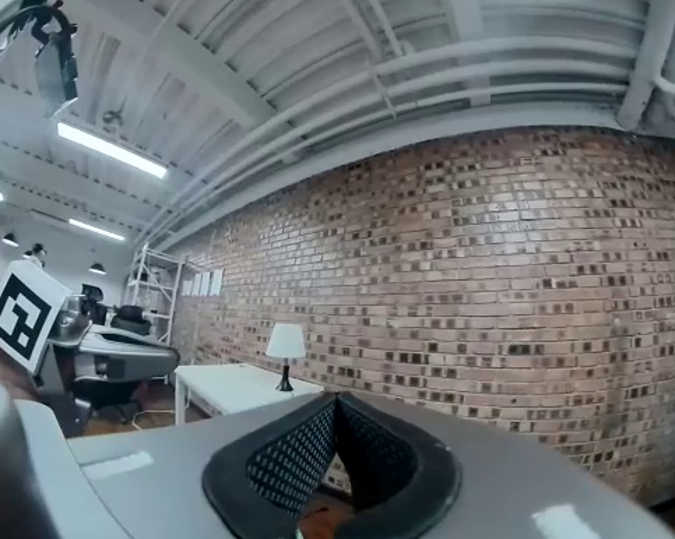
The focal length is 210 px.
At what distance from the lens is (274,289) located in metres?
1.623

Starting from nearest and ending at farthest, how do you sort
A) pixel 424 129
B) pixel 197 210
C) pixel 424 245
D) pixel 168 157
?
pixel 424 245 → pixel 424 129 → pixel 168 157 → pixel 197 210

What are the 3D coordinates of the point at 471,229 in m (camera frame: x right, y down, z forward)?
(0.712, -0.223, 1.013)

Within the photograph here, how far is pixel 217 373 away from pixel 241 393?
0.394 m

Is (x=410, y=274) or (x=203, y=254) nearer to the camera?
(x=410, y=274)

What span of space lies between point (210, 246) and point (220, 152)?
1.173 meters

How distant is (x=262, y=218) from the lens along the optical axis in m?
2.003

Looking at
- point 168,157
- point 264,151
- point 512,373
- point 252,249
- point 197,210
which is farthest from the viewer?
point 197,210

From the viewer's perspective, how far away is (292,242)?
5.469 ft

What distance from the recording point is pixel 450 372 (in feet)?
2.850

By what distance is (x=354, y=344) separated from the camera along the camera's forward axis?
1.164 meters

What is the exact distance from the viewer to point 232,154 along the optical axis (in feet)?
5.666

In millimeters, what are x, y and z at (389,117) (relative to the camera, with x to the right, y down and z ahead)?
(403, -1204, 1472)

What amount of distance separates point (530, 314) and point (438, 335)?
45.8 centimetres

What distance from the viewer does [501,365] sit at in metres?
0.764

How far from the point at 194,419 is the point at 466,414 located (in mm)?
2401

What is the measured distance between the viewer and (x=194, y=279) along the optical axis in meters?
2.490

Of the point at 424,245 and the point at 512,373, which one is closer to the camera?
the point at 512,373

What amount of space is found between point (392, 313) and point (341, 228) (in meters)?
0.683

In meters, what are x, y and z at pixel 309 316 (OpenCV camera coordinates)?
(-0.188, 0.313, 1.377)

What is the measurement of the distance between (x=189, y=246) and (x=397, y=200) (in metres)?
3.182

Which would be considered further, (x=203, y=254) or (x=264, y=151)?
(x=203, y=254)

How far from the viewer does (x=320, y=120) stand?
4.507 feet
